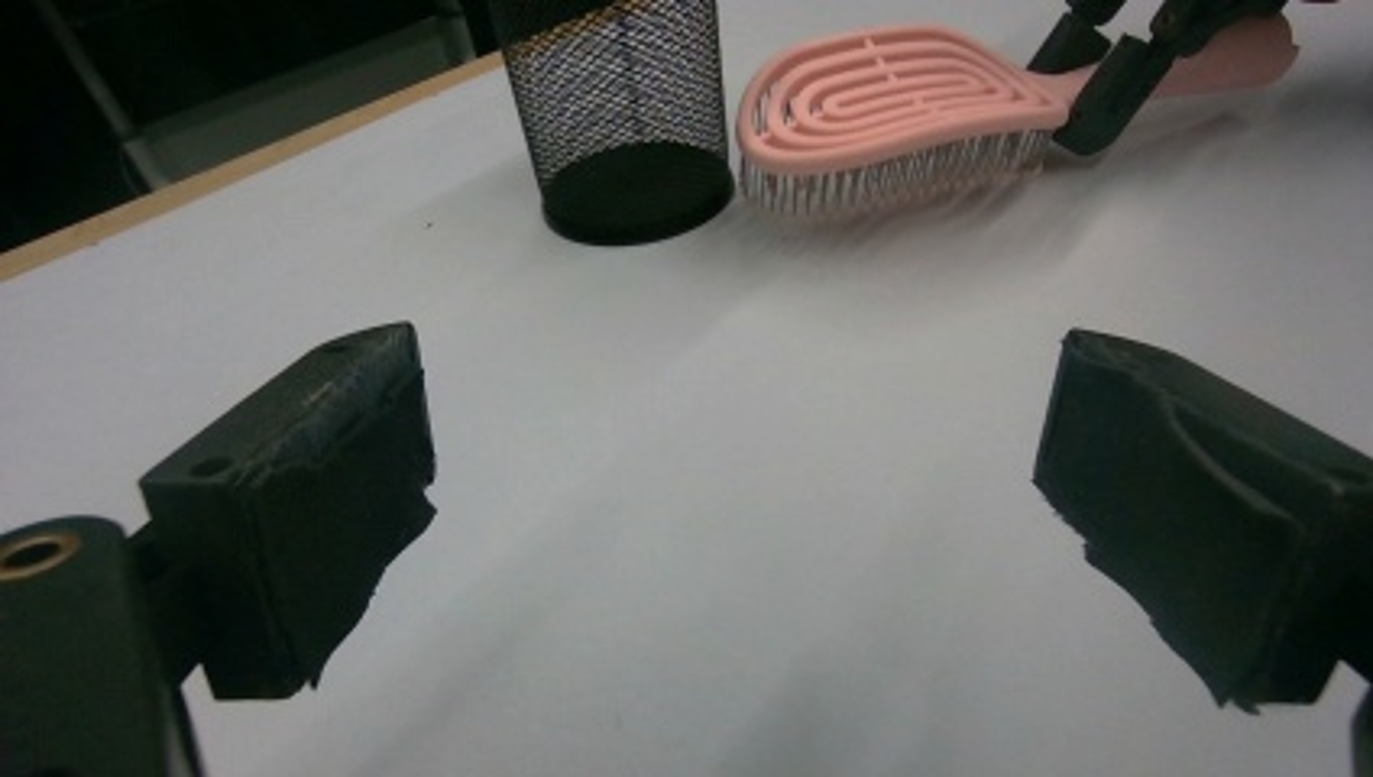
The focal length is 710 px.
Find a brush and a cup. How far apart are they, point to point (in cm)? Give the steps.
Brush: pixel (898, 124), depth ≈ 24.1 cm
Cup: pixel (623, 111), depth ≈ 24.6 cm
Offset across the image ≈ 9.5 cm
Depth offset = 24.6 − 24.1 = 0.5 cm
Total distance = √(offset across the image² + depth offset²) = √(9.5² + 0.5²) = 9.5 cm
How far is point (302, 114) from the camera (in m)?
1.558
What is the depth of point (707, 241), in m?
0.272
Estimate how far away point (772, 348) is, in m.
0.220
